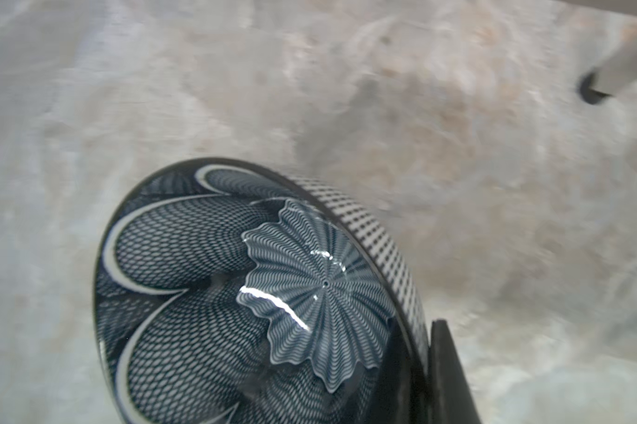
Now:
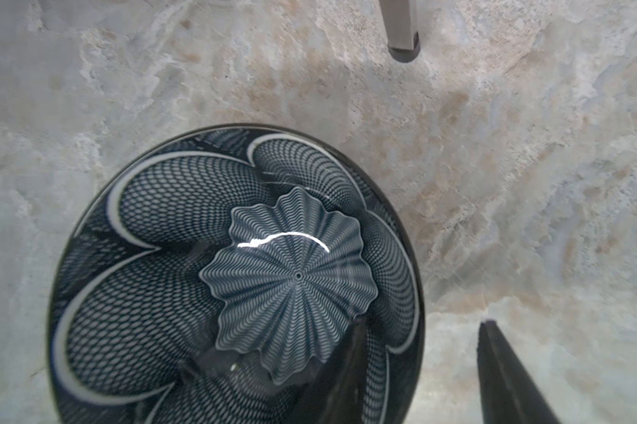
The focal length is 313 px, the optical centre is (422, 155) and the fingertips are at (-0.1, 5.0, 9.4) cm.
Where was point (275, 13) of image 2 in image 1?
[471, 41]
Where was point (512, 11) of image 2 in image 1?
out of view
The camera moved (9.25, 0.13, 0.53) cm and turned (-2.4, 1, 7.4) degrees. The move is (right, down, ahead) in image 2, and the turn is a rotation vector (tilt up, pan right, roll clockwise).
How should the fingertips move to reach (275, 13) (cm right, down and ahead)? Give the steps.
Match in image 1: (471, 41)
Lens distortion: small
Corrected for the turn = (471, 41) rotated by (2.4, -1, -7.4) degrees = (450, 21)
Shift in x = 450 - 275 = 175 px
Pixels from centre = 450 - 422 = 28 px
Depth = (focal length * move right - pixels from centre * move ahead) / shift = (313 * 9.25 - 28 * 0.53) / 175 = (2895.25 - 14.84) / 175 = 2880.41 / 175 = 16.5 cm
Right of the camera: about -7.7 cm
Down from the camera: about -7.1 cm
Offset = (right, down, depth) - fingertips = (-7.7, -7.1, 16.5) - (-0.1, 5.0, 9.4) = (-7.6, -12.1, 7.1) cm
Would the fingertips close on that exact spot? no
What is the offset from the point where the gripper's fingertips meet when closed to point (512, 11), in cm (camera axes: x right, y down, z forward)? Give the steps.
Match in image 1: out of view, so can't triangulate
Depth: about 16.2 cm
Right of the camera: about 4.7 cm
Down from the camera: about -7.1 cm
Offset = (right, down, depth) - fingertips = (4.7, -7.1, 16.2) - (-0.1, 5.0, 9.4) = (4.8, -12.1, 6.8) cm
Would the fingertips close on that exact spot? no
